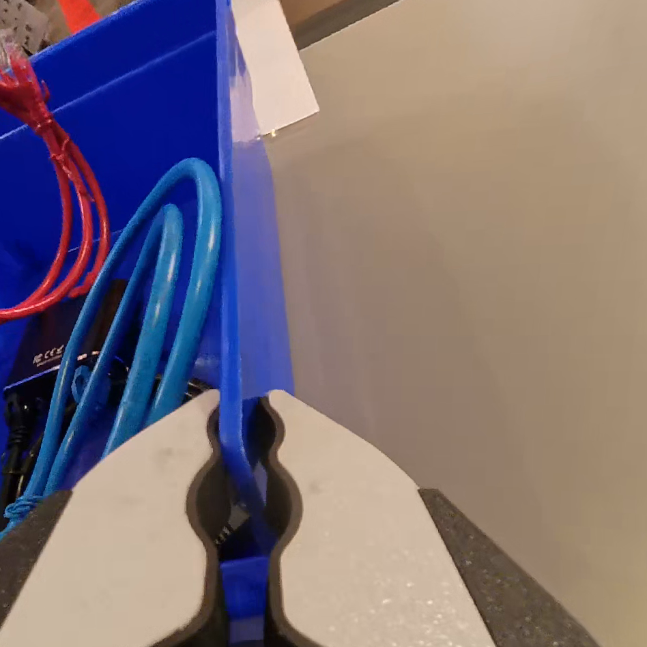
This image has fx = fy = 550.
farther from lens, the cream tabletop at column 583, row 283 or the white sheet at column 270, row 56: the white sheet
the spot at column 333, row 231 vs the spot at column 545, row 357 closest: the spot at column 545, row 357
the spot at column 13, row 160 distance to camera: 327mm
